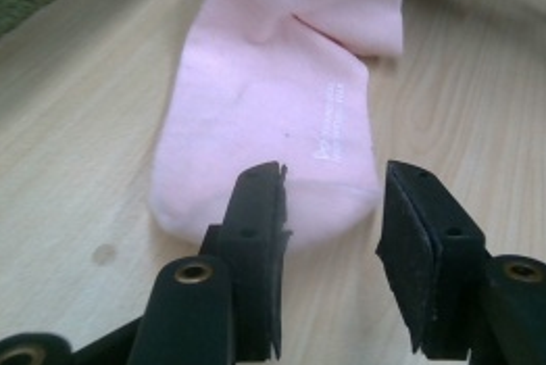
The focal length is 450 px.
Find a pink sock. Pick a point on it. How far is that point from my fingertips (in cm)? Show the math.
Where the fingertips would meet: pixel (329, 200), depth ~ 11.4 cm
Pink sock: pixel (301, 11), depth ~ 19.0 cm
Forward = object depth - fingertip depth = 19.0 - 11.4 = 7.6 cm
Right of the fingertips ~ -0.5 cm
Down from the fingertips ~ -7.5 cm
Total distance = sqrt(forward**2 + right**2 + down**2) = sqrt(7.6**2 + (-0.5)**2 + (-7.5)**2) = 10.7 cm
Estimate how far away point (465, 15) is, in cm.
26.1
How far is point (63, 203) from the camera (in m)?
0.134
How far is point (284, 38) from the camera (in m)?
0.191
